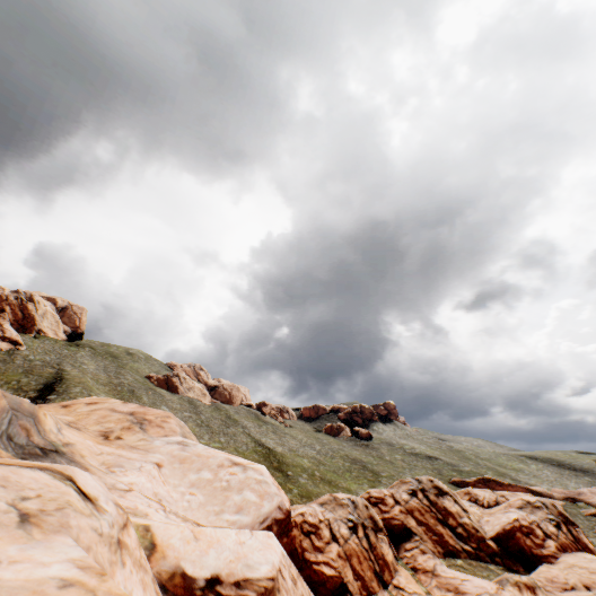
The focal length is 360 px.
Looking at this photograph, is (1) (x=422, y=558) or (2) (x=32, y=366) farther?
(2) (x=32, y=366)

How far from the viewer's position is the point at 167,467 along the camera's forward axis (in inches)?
695

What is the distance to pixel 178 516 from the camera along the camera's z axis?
13.1 m

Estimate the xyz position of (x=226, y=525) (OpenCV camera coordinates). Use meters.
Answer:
(-3.13, 9.90, 14.83)

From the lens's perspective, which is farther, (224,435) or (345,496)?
(224,435)

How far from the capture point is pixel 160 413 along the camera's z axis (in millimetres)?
24225

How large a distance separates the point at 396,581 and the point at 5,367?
245ft

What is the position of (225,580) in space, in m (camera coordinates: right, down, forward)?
(-2.06, 7.95, 9.50)

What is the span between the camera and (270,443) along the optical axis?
7214cm

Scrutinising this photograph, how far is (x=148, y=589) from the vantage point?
7.19 meters

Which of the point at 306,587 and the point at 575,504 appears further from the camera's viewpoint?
the point at 575,504

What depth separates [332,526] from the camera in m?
34.9

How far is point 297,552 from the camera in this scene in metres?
31.6

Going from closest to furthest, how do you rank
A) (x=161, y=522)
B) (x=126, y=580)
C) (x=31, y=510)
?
(x=31, y=510) < (x=126, y=580) < (x=161, y=522)

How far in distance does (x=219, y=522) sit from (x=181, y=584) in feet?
21.9

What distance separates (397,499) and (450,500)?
7.50 metres

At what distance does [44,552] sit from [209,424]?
242ft

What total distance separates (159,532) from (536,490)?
81.0 meters

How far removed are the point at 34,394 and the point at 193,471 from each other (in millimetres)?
54666

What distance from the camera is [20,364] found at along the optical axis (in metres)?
68.9

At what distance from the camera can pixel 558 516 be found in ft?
164

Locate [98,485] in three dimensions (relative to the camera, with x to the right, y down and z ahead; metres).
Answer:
(-5.04, 4.78, 8.54)

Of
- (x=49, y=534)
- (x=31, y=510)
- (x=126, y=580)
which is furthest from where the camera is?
(x=126, y=580)
